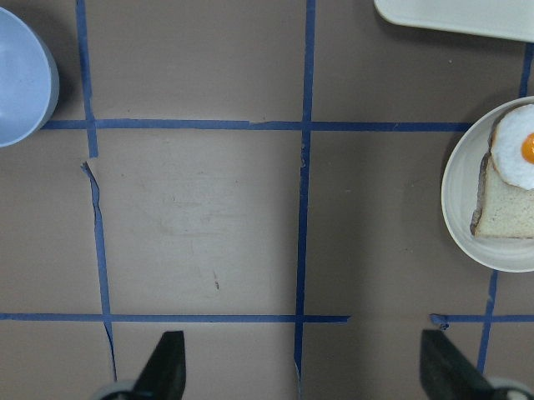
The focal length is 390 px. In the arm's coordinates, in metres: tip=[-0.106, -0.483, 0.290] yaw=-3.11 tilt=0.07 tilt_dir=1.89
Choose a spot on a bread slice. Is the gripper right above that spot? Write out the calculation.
Bread slice: at (503, 214)
Where the gripper would land: (276, 205)
Error right in the picture ≈ 0.259 m
Error up in the picture ≈ -0.012 m
Picture right, in the arm's axes = (cos(yaw), sin(yaw)) = (cos(-3.11), sin(-3.11)) = (-1.000, -0.032)
Picture up, in the arm's axes = (-sin(yaw), cos(yaw)) = (0.032, -1.000)
Move = error right × picture right + error up × picture up = 0.259 × (-1.000, -0.032) + (-0.012) × (0.032, -1.000) = (-0.259, 0.004) m
New position = tip + move = (-0.106, -0.483) + (-0.259, 0.004) = (-0.365, -0.479) m
Length of the move = √((-0.259)² + 0.004²) = 0.259 m
Lined up (within 0.02 m)? 0.259 ≥ 0.02, so no
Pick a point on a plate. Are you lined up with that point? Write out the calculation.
Plate: at (503, 254)
Where the gripper would land: (276, 205)
Error right in the picture ≈ 0.269 m
Error up in the picture ≈ -0.064 m
Picture right, in the arm's axes = (cos(yaw), sin(yaw)) = (cos(-3.11), sin(-3.11)) = (-1.000, -0.032)
Picture up, in the arm's axes = (-sin(yaw), cos(yaw)) = (0.032, -1.000)
Move = error right × picture right + error up × picture up = 0.269 × (-1.000, -0.032) + (-0.064) × (0.032, -1.000) = (-0.271, 0.055) m
New position = tip + move = (-0.106, -0.483) + (-0.271, 0.055) = (-0.377, -0.428) m
Length of the move = √((-0.271)² + 0.055²) = 0.277 m
Lined up (within 0.02 m)? 0.277 ≥ 0.02, so no
